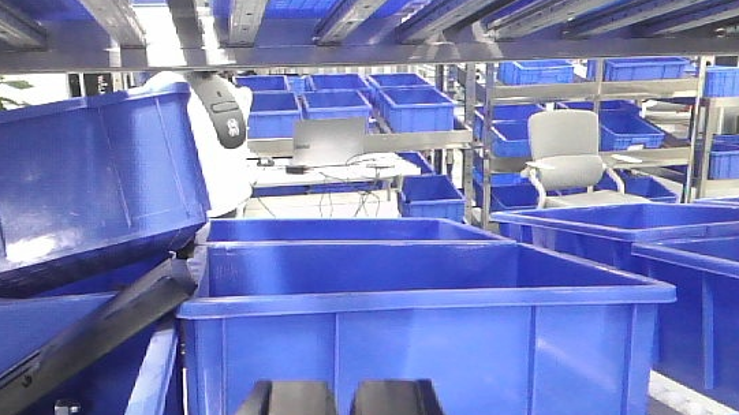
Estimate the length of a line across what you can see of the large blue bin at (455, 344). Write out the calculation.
True span ≈ 45.9 cm
Edge pixels: (187, 350), (652, 341)
Apparent span = sqrt((652 - 187)^2 + (350 - 341)^2) = 465 px
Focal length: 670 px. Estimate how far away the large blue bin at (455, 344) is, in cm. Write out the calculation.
Depth = focal length * true span / apparent span = 670 * 45.9 / 465 = 66.1 cm
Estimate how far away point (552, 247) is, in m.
1.098
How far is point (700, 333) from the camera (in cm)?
80.3
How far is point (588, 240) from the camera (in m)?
1.005
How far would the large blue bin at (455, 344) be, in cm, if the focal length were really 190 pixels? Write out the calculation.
Depth = focal length * true span / apparent span = 190 * 45.9 / 465 = 18.8 cm
